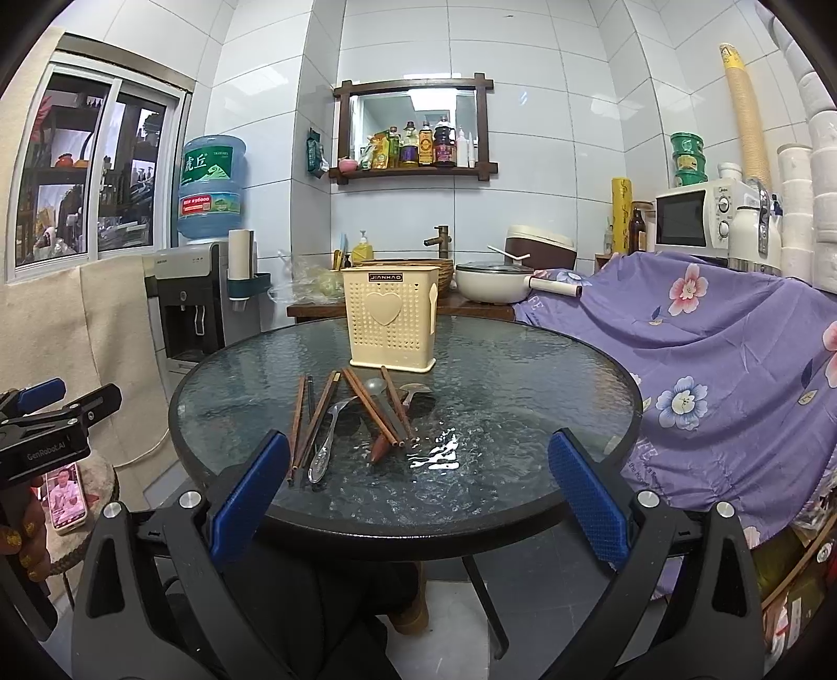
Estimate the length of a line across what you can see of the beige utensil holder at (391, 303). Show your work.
Physical span ≈ 13.6 cm
Edges: (347, 317), (435, 319)
Span in the image = √((435 − 347)² + (319 − 317)²) = 88 px
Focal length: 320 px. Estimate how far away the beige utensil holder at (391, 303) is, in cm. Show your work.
Depth = focal length × physical span / span in the image = 320 × 13.6 / 88 = 49.5 cm
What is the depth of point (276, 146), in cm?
99.5
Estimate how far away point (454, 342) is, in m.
0.653
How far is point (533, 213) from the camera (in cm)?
133.9
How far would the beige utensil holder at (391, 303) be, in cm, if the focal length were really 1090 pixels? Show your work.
Depth = focal length × physical span / span in the image = 1090 × 13.6 / 88 = 168.5 cm
